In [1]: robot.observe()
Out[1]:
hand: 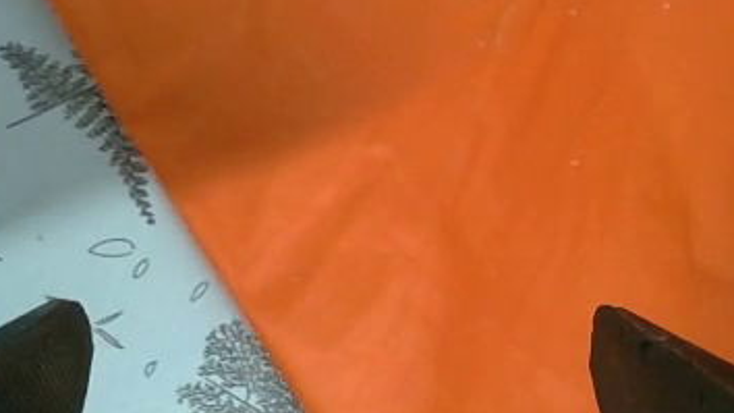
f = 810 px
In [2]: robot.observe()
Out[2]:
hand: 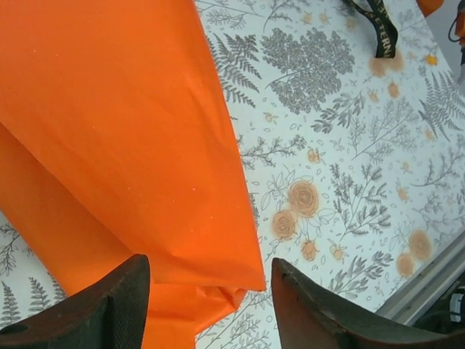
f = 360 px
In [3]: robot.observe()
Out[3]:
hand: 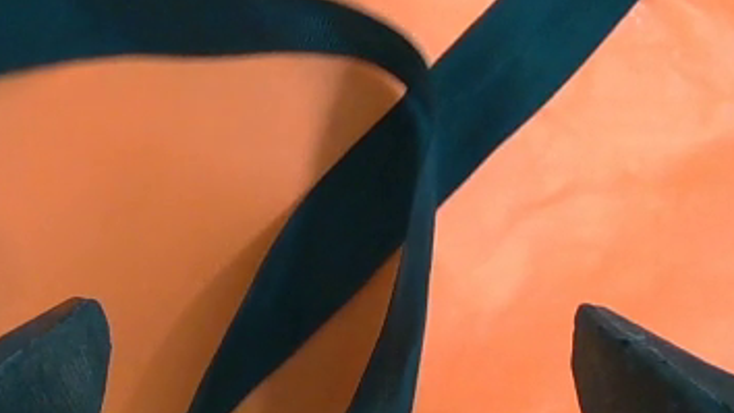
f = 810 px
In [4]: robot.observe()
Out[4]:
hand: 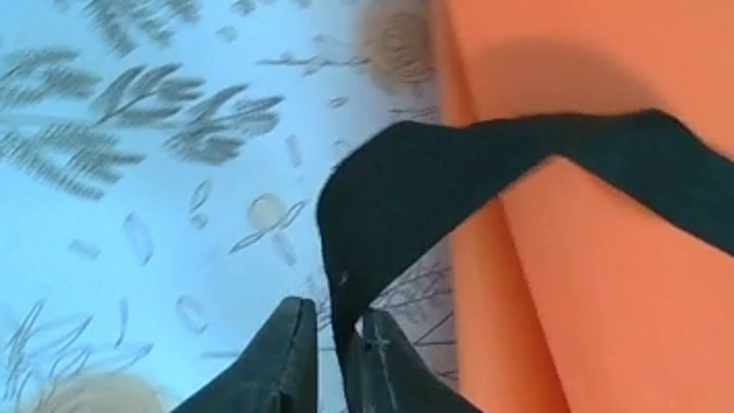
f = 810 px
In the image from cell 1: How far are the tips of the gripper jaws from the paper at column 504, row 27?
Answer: The distance separating the paper at column 504, row 27 from the fingertips is 110 mm.
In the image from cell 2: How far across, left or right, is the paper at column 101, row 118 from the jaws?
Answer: Compared with the fingertips, the paper at column 101, row 118 sits off to the side by 78 mm to the left.
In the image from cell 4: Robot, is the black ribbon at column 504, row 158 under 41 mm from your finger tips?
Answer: No.
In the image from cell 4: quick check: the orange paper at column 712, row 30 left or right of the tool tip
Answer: Relative to my fingers, the orange paper at column 712, row 30 is on my right.
